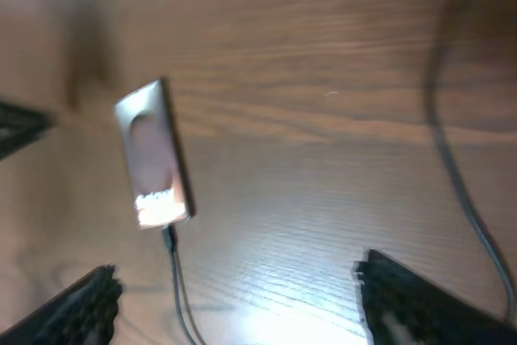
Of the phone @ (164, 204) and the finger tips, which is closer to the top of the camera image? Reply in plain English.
The phone @ (164, 204) is closer to the top edge than the finger tips.
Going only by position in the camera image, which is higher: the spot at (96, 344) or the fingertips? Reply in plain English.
The fingertips are higher in the camera image.
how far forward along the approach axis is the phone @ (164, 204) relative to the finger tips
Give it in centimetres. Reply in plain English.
Along the tool axis, the phone @ (164, 204) sits beyond the tool tip by 23.8 centimetres.
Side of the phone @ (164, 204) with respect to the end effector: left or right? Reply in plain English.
Relative to the gripper, the phone @ (164, 204) is on the left.
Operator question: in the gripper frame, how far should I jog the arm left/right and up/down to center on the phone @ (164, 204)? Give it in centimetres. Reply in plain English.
To center the phone @ (164, 204) on the tool axis, the gripper moves 7.5 centimetres left and 11.3 centimetres down.
